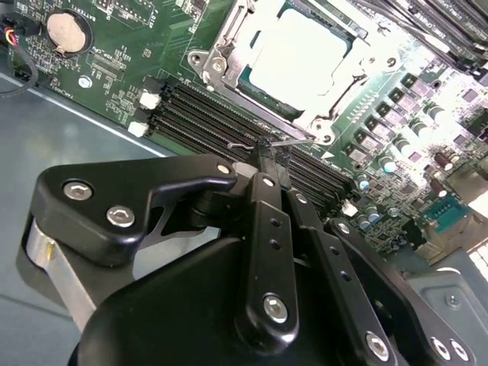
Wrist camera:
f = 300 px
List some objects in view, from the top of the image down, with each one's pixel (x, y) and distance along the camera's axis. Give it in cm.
1. green motherboard: [133, 41]; 16.7 cm
2. black cable bundle: [32, 81]; 16.4 cm
3. cylindrical capacitor: [441, 116]; 17.5 cm
4. black memory slot: [188, 117]; 18.9 cm
5. cylindrical capacitor: [421, 130]; 18.0 cm
6. cylindrical capacitor: [403, 146]; 18.7 cm
7. cylindrical capacitor: [443, 161]; 19.2 cm
8. cylindrical capacitor: [387, 164]; 19.4 cm
9. cylindrical capacitor: [363, 183]; 20.4 cm
10. cylindrical capacitor: [437, 187]; 20.5 cm
11. cylindrical capacitor: [371, 212]; 22.1 cm
12. cylindrical capacitor: [394, 212]; 22.5 cm
13. cylindrical capacitor: [364, 223]; 22.4 cm

